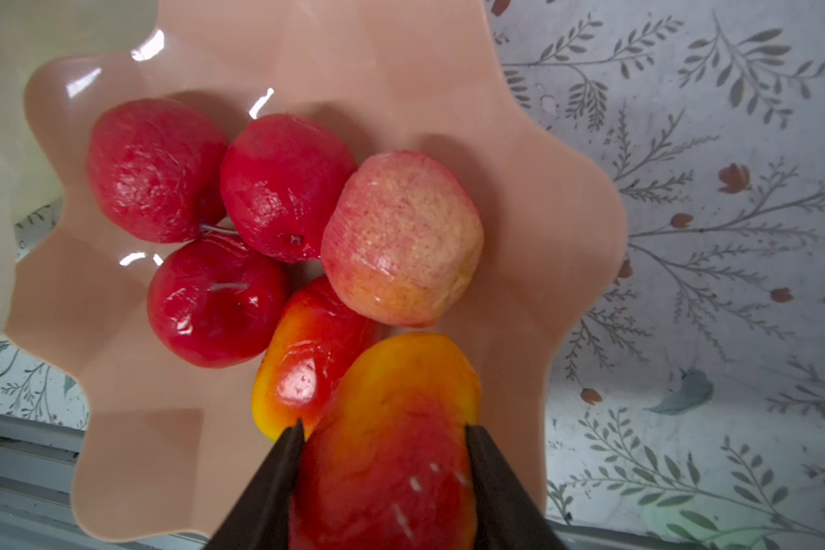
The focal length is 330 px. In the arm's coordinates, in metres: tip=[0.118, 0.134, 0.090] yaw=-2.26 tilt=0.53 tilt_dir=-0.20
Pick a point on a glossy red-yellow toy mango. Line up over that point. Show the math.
Glossy red-yellow toy mango: pixel (383, 494)
Going straight down, the gripper lands at: (386, 448)
Offset right in the picture ≈ 0.006 m
Offset up in the picture ≈ 0.004 m
Picture right, in the arm's axes = (cos(yaw), sin(yaw)) = (cos(-2.26), sin(-2.26)) = (-0.636, -0.772)
Picture up, in the arm's axes = (-sin(yaw), cos(yaw)) = (0.772, -0.636)
Move = offset right * picture right + offset up * picture up = 0.006 * (-0.636, -0.772) + 0.004 * (0.772, -0.636) = (-0.001, -0.007) m
Goal = tip + move = (0.118, 0.134) + (-0.001, -0.007) = (0.117, 0.127) m
Length of the move = sqrt((-0.001)^2 + (-0.007)^2) = 0.007 m
Lined up before the move (within 0.02 m)? 0.007 < 0.02, so yes
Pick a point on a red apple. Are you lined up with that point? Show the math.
Red apple: pixel (287, 167)
Going straight down, the gripper lands at: (386, 448)
Offset right in the picture ≈ -0.045 m
Offset up in the picture ≈ 0.083 m
Picture right, in the arm's axes = (cos(yaw), sin(yaw)) = (cos(-2.26), sin(-2.26)) = (-0.636, -0.772)
Picture up, in the arm's axes = (-sin(yaw), cos(yaw)) = (0.772, -0.636)
Move = offset right * picture right + offset up * picture up = -0.045 * (-0.636, -0.772) + 0.083 * (0.772, -0.636) = (0.093, -0.018) m
Goal = tip + move = (0.118, 0.134) + (0.093, -0.018) = (0.211, 0.116) m
Length of the move = sqrt(0.093^2 + (-0.018)^2) = 0.095 m
Lined up (within 0.02 m)? 0.095 >= 0.02, so no
